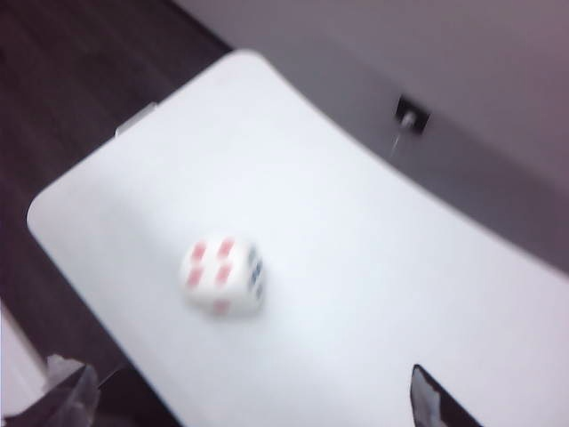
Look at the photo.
In this image, the depth of the spot at pixel (310, 26) is roughly 43.1 in.
Relative to the camera, the spot at pixel (117, 290) sits at a depth of 21.7 in.
Between the spot at pixel (16, 117) and the spot at pixel (402, 287), the more distant from the lens is the spot at pixel (16, 117).
The distance of the spot at pixel (545, 279) from the spot at pixel (395, 236) is about 7.6 in.
The camera sees the spot at pixel (395, 236) at a depth of 22.1 in.
